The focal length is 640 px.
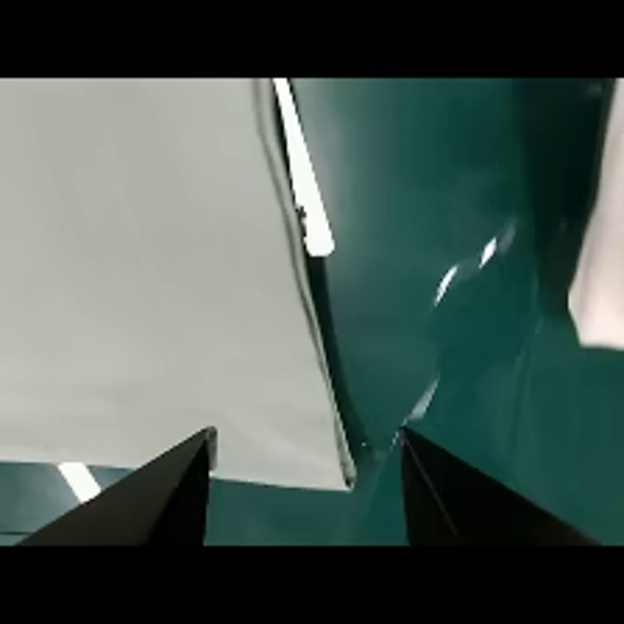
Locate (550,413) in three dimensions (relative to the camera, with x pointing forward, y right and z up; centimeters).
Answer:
(26.5, 11.6, -2.8)

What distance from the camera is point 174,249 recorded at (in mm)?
268

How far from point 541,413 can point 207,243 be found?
0.155 metres

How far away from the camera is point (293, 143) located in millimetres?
229

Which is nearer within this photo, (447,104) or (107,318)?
(447,104)

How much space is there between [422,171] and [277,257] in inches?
2.59

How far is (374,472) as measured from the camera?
0.315 meters

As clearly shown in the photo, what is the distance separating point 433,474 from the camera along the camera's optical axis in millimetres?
134

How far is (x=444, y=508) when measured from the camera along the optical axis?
126 mm

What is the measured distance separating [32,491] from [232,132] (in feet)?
0.926

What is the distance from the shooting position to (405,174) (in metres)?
0.224

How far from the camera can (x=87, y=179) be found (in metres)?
0.260

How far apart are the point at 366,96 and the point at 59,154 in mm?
125

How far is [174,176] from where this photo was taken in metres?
0.249

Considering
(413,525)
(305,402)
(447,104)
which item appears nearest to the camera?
(413,525)

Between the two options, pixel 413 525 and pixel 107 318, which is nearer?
pixel 413 525

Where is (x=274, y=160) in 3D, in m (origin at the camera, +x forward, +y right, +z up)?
(0.234, 0.001, 0.069)

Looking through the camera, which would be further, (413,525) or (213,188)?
(213,188)

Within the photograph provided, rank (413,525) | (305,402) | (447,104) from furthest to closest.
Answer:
1. (305,402)
2. (447,104)
3. (413,525)

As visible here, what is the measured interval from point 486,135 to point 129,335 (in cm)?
17.8

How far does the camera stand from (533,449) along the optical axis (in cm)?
27.8

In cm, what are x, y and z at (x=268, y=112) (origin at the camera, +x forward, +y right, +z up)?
(22.5, -0.1, 8.2)

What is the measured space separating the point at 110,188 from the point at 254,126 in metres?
0.069
